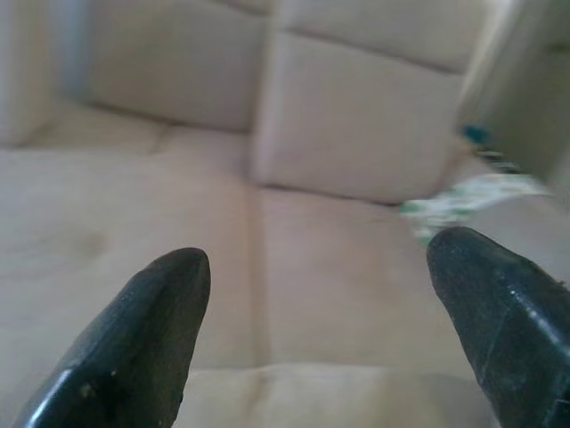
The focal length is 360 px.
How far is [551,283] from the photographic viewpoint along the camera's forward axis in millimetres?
67

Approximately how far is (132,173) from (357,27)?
672 mm

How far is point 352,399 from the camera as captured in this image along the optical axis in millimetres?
442

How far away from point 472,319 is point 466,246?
0.017 meters

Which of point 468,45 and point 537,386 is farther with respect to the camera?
point 468,45

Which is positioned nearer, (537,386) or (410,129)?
(537,386)

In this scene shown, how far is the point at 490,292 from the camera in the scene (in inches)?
2.93

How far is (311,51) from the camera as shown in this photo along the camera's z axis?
0.905 meters

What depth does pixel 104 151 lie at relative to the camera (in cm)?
95.4

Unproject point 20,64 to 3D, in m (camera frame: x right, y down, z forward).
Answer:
(-0.624, -0.354, 0.846)

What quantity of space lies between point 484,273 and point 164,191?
2.878 feet

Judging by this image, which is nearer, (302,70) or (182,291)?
(182,291)

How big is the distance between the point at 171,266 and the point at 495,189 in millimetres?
1072

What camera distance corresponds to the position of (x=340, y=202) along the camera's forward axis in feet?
3.334

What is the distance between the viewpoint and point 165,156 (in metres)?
0.999

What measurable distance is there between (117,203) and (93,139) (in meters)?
0.279

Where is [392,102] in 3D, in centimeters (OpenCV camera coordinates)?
(28.5, -30.3, 97.7)

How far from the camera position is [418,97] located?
3.246 feet

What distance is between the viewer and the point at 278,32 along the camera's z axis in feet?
2.913

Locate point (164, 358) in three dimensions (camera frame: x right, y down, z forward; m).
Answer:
(-0.024, 0.027, 0.070)

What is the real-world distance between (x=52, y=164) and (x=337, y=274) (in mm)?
727
